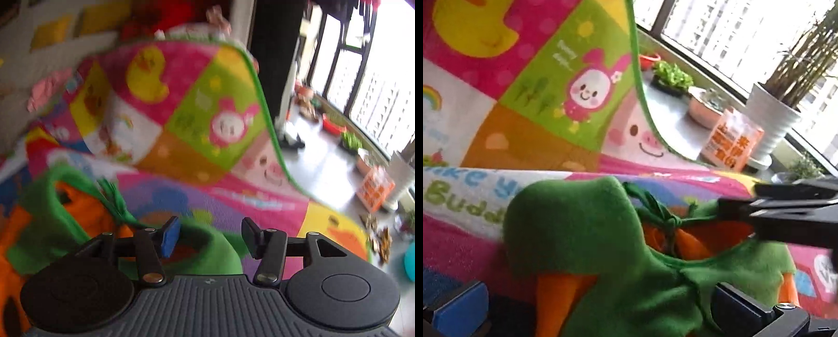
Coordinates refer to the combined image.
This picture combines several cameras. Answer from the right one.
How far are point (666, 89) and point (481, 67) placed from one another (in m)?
2.018

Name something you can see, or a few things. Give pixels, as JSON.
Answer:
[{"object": "green-and-orange garment", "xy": [626, 266]}]

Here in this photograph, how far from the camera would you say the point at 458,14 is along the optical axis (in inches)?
14.43

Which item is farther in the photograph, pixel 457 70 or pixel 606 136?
pixel 606 136

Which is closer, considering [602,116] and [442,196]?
[442,196]

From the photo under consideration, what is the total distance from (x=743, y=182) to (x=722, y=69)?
2194mm

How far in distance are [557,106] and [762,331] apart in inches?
19.27

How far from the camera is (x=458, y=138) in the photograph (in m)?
0.447

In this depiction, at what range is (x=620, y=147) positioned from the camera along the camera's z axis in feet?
1.969

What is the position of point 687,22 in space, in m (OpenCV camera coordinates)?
(0.470, -1.178, 2.629)

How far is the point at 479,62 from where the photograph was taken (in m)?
0.413

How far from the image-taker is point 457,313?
9.9 cm

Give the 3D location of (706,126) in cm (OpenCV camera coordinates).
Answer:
(45.7, -25.5, 205.4)

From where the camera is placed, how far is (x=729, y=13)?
92.00 inches

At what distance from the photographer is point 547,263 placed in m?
0.179

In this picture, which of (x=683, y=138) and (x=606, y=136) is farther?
(x=683, y=138)

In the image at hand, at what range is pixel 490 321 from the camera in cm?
18.3

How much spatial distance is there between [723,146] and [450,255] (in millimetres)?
1610
